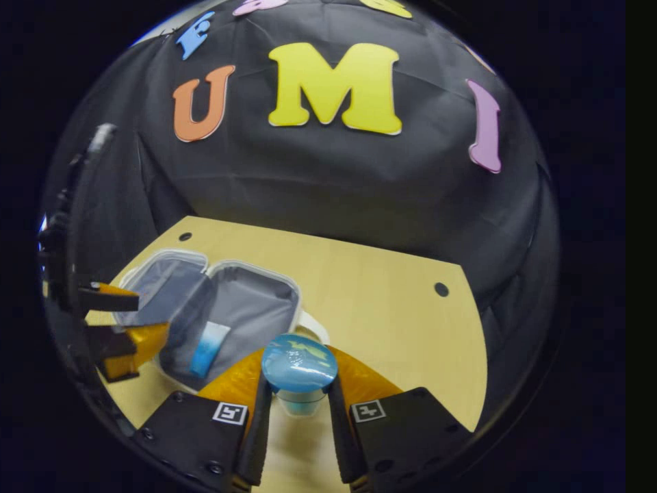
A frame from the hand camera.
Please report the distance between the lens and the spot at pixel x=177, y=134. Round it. 22 inches
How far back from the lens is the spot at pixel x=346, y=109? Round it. 17 inches
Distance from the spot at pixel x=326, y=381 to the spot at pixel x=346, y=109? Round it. 23 inches
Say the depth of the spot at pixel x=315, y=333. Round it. 15 inches
